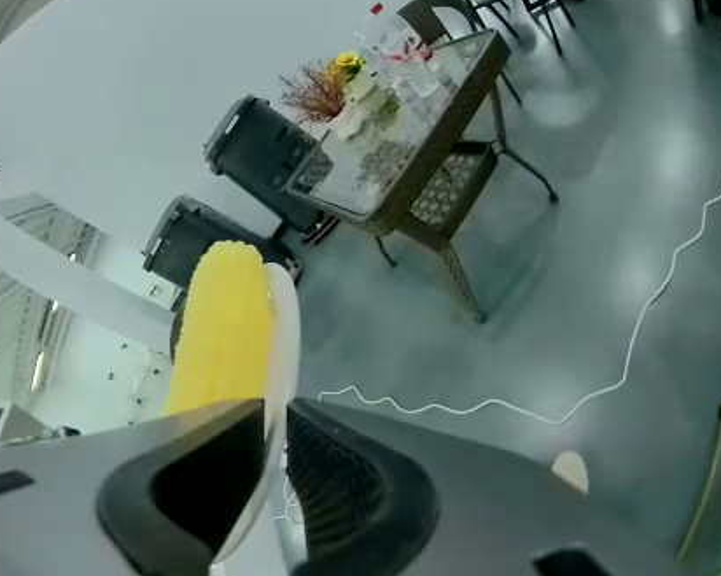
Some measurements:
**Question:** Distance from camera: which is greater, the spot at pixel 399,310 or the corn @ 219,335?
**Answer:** I think the spot at pixel 399,310.

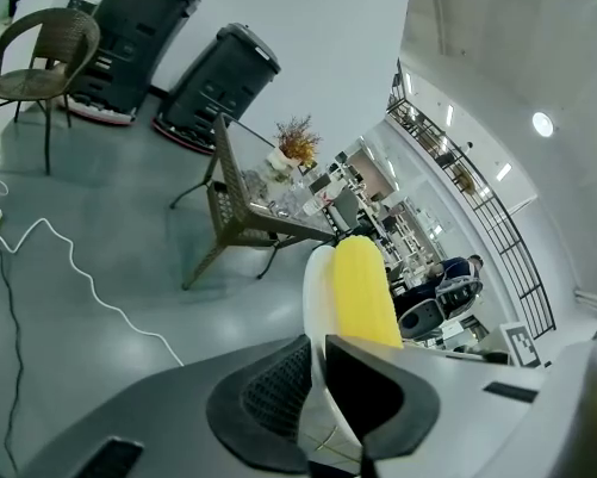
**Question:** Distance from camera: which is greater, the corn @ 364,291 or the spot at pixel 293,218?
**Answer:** I think the spot at pixel 293,218.

